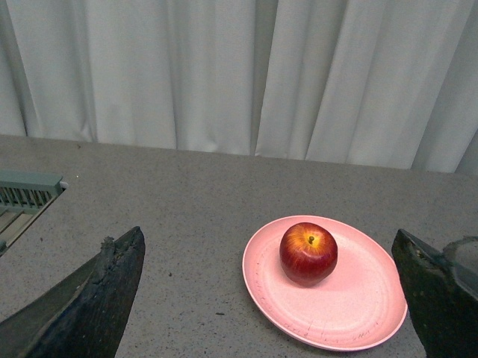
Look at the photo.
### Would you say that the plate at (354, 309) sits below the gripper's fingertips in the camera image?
Yes.

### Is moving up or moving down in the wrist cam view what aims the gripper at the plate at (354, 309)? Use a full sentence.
In the gripper's camera frame, the direction toward the plate at (354, 309) is down.

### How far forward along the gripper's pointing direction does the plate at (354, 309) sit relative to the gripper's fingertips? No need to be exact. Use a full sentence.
In the pointing direction, the distance still to close between the jaws and the plate at (354, 309) is 18 cm.

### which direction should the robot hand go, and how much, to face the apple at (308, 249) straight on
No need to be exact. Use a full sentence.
The gripper is lined up with the apple at (308, 249) once it moves 8 cm right and 20 cm down.

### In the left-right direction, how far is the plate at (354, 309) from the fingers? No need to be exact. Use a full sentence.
To line the gripper up with the plate at (354, 309), it needs to move 14 cm right.

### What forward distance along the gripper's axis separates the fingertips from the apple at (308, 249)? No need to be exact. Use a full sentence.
The apple at (308, 249) lies ahead of the gripper tips, along the gripper axis, by 22 cm.

